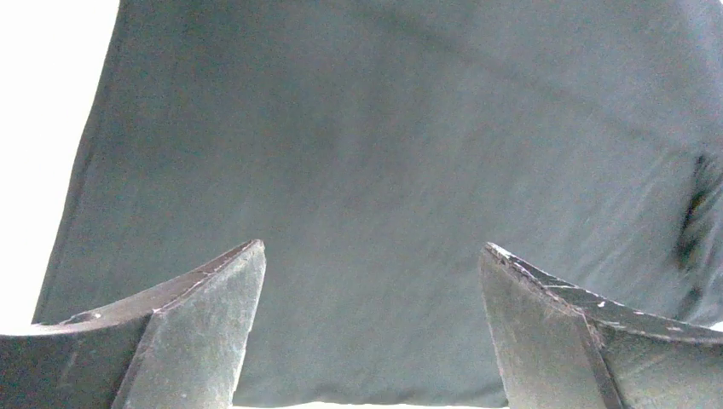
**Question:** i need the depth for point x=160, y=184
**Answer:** Depth: 18 cm.

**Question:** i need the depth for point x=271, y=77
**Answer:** Depth: 18 cm.

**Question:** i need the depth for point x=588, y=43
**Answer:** Depth: 24 cm.

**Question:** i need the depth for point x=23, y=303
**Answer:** Depth: 18 cm.

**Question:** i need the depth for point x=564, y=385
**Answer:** Depth: 8 cm.

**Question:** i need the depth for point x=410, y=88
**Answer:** Depth: 21 cm.

